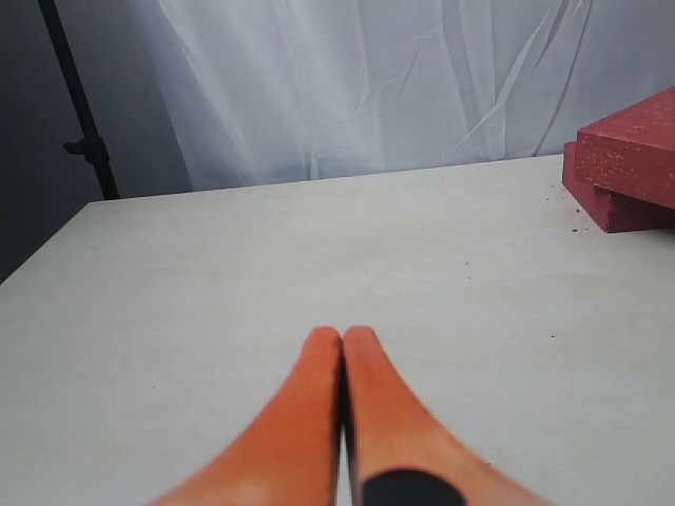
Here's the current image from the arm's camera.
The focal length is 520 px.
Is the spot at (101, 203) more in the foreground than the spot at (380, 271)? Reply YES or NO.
NO
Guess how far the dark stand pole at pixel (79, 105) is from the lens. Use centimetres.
It's roughly 75.5 cm from the lens.
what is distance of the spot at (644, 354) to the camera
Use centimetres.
36.6 cm, roughly.
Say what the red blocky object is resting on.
It is resting on the pale tabletop.
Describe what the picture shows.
Orange gripper fingers point over a mostly bare, pale table with a dark red blocky object at the right, a hanging pale sheet behind and a dark pole at the left.
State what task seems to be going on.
No clear task is under way, as the gripper's jaws are together and not visibly handling anything.
